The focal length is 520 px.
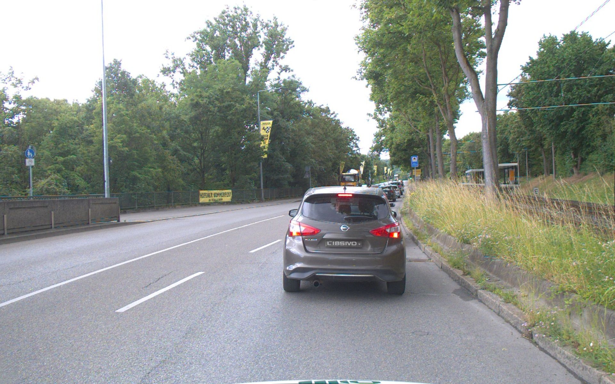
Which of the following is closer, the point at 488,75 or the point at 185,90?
the point at 488,75

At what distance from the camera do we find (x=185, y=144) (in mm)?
45621

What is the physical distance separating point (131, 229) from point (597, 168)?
38898 millimetres

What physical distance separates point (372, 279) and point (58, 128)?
27939 millimetres

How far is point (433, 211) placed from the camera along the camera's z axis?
1500cm

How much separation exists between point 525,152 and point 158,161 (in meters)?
56.0

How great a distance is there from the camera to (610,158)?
40.4m

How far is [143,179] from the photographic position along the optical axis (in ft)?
108

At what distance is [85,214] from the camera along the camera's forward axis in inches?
712

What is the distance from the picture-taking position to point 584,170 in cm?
4506

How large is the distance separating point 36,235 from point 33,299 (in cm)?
876

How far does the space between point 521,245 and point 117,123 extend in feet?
101

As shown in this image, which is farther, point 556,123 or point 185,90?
point 185,90

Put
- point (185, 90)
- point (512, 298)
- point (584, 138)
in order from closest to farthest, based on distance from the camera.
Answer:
point (512, 298) < point (584, 138) < point (185, 90)

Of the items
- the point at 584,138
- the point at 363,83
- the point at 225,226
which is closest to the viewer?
the point at 225,226

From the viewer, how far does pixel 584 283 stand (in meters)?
5.43

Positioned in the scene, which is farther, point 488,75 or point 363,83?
point 363,83

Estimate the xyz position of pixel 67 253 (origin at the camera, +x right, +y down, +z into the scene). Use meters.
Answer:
(-5.64, 1.42, 11.91)

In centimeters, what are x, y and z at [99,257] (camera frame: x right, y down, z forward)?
(-460, 142, 1118)

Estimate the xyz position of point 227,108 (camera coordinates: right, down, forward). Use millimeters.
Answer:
(-7574, -6878, 46326)

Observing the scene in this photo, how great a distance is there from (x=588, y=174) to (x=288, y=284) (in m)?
43.3

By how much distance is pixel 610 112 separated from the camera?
42.5m

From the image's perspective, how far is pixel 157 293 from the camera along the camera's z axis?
7.42 metres
